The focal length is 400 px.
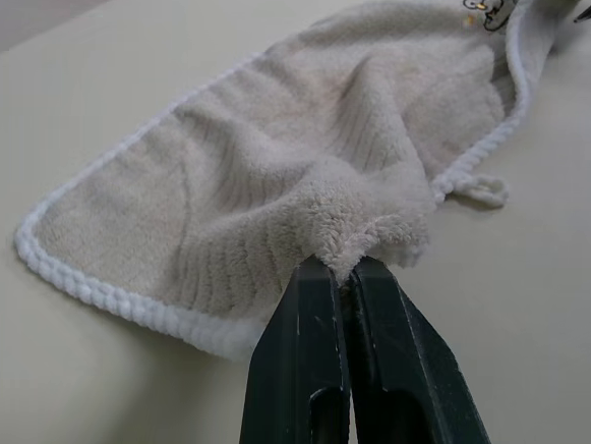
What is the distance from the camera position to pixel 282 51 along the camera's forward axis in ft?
1.01

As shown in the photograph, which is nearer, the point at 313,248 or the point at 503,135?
the point at 313,248

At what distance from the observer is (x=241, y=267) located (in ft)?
0.42

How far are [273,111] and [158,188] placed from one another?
92mm

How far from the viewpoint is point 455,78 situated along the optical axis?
25.5cm

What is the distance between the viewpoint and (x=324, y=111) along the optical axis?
254 millimetres

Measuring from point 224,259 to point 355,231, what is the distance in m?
0.06

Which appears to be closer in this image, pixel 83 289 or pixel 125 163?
pixel 83 289

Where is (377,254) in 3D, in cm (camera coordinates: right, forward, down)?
(1.9, 9.3, 0.7)

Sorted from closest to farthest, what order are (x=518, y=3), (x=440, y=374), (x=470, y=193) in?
(x=440, y=374) < (x=470, y=193) < (x=518, y=3)

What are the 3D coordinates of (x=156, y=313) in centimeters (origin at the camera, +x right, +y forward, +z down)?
(-5.6, 16.0, 3.7)

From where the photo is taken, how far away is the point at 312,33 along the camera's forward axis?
12.30 inches

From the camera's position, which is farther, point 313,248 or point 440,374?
point 313,248

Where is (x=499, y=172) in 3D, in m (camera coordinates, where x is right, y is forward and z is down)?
(0.114, 0.221, -0.028)

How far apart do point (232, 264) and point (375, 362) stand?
0.259ft

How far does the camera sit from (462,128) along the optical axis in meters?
0.24

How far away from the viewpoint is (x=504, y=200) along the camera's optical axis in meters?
0.21

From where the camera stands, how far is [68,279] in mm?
177

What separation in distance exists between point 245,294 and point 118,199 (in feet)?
0.38

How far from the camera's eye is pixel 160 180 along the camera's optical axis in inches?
8.57

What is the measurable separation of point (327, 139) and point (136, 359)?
14.5 centimetres

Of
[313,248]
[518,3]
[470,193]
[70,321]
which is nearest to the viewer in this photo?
[313,248]

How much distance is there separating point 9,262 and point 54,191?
0.150 feet
